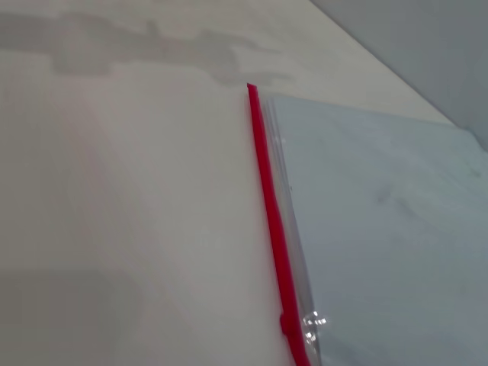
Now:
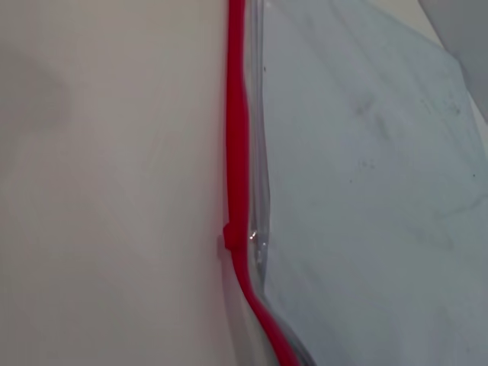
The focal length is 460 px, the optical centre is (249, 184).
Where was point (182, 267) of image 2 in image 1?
[254, 347]
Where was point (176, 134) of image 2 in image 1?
[232, 251]
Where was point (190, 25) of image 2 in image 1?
[229, 173]
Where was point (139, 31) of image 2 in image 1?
[194, 188]
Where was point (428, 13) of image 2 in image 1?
[431, 102]
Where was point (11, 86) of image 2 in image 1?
[119, 246]
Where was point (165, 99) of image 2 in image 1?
[219, 228]
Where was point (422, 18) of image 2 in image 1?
[426, 108]
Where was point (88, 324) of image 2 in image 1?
out of view
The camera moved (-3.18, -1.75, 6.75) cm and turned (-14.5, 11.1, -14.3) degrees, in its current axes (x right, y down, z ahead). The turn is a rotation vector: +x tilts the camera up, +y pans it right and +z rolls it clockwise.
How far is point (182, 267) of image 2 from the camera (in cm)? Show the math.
Match in image 1: (254, 347)
Lens distortion: small
Corrected for the turn = (254, 347) rotated by (14.5, -11.1, 14.3) degrees = (141, 213)
Disparity in y = 213 − 267 = -54 px
Pixels from centre = 213 − 184 = 29 px
Depth = (focal length × move down − pixels from centre × move ahead) ÷ disparity = (460 × (-1.75) − 29 × 6.75) ÷ (-54) = (-805 − 195.75) ÷ (-54) = -1000.75 ÷ (-54) = 18.5 cm
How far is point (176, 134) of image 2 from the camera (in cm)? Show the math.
Match in image 1: (232, 251)
Lens distortion: small
Corrected for the turn = (232, 251) rotated by (14.5, -11.1, 14.3) degrees = (140, 117)
Disparity in x = 140 − 176 = -36 px
Pixels from centre = 140 − 249 = -109 px
Depth = (focal length × move right − pixels from centre × move ahead) ÷ disparity = (460 × (-3.18) − (-109) × 6.75) ÷ (-36) = (-1462.8 − (-735.75)) ÷ (-36) = -727.05 ÷ (-36) = 20.2 cm
